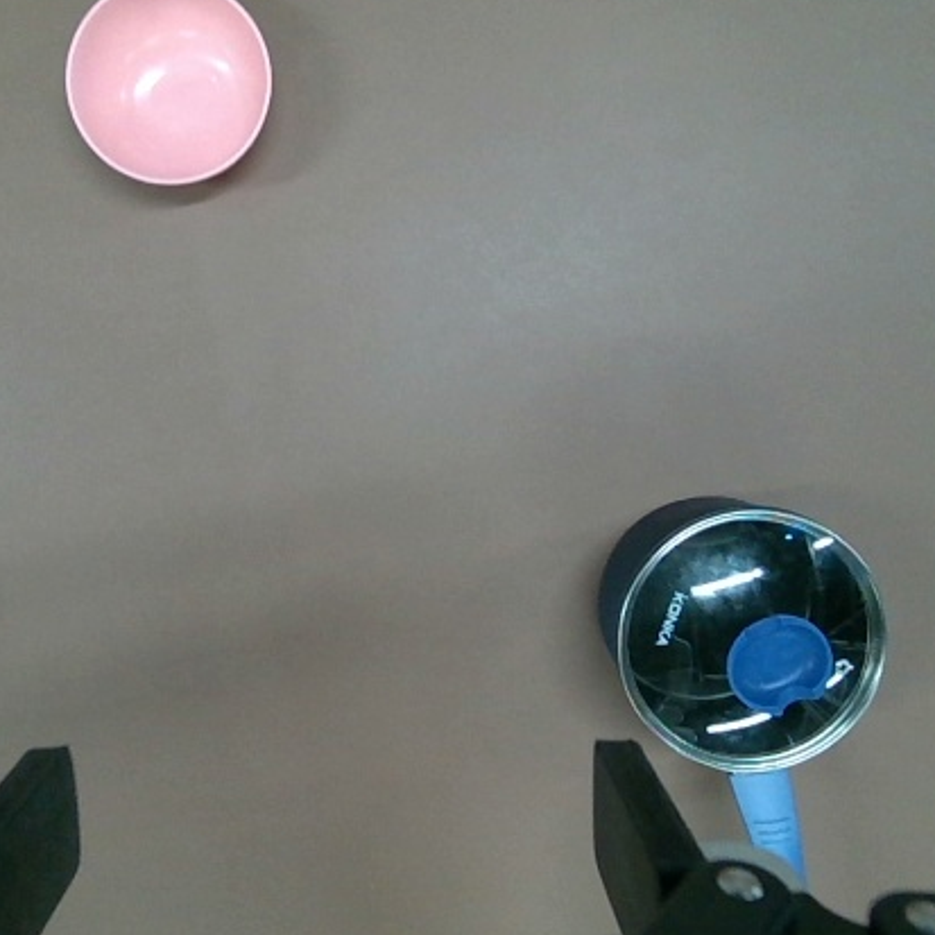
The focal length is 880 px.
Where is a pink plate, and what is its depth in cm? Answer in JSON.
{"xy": [170, 80], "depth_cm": 60.5}
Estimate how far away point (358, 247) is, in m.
0.626
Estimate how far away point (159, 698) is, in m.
0.658
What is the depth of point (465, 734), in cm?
65.5
